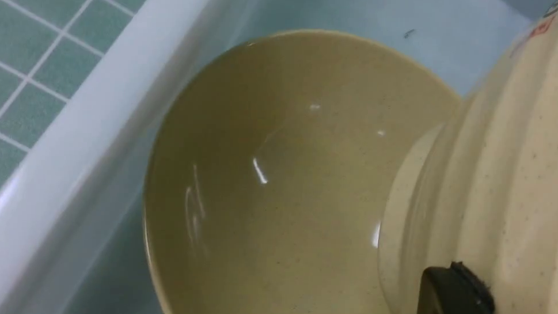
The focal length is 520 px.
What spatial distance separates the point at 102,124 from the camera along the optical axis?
190 millimetres

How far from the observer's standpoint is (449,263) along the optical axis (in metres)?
0.11

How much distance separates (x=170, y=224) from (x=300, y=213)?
9.5 centimetres

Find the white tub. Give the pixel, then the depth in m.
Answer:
[52, 152], 0.181 m

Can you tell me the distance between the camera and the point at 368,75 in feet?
1.06

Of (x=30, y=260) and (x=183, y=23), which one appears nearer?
(x=30, y=260)

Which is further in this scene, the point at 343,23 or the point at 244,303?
the point at 343,23

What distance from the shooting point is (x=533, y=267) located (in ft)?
0.29

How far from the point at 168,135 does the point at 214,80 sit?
3.9 centimetres

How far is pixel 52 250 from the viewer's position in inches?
7.04

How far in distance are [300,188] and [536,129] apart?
0.778 feet

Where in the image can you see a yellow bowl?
[529,136]

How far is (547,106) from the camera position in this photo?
0.10 m

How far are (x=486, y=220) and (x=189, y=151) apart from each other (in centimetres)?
19.1

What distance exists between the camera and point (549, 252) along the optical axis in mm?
87

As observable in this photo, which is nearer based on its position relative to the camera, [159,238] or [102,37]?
[159,238]

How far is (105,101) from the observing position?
194 millimetres

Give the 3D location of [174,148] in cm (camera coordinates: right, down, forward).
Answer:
(-5.2, -0.4, 26.0)

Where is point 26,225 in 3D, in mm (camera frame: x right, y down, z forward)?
(-83, 23, 171)
